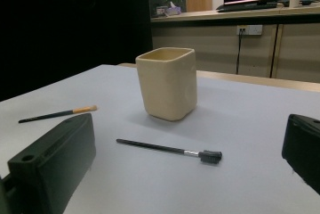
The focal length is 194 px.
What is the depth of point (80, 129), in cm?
7.5
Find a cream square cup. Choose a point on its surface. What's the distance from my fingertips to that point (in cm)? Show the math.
Where the fingertips would meet: pixel (185, 118), depth ≈ 11.2 cm
Cream square cup: pixel (168, 82), depth ≈ 29.8 cm
Forward = object depth - fingertip depth = 29.8 - 11.2 = 18.6 cm
Right of the fingertips ≈ -1.2 cm
Down from the fingertips ≈ -4.3 cm
Distance = sqrt(forward^2 + right^2 + down^2) = sqrt(18.6^2 + (-1.2)^2 + (-4.3)^2) = 19.1 cm
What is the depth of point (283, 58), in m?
1.340
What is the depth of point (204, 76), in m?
0.578
